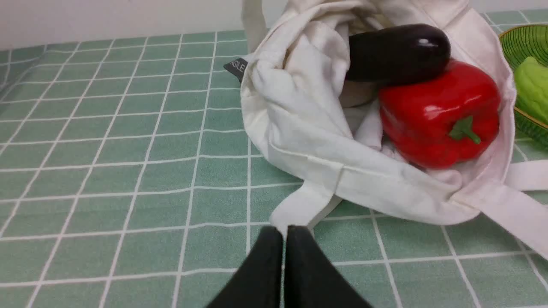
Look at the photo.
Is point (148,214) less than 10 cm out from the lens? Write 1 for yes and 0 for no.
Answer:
0
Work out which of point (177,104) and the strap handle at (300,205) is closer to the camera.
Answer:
strap handle at (300,205)
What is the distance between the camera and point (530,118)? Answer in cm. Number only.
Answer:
33.0
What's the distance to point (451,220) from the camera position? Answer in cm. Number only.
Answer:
24.6
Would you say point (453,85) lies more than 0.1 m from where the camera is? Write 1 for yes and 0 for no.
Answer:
1
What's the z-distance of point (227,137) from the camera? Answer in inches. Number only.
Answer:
14.2
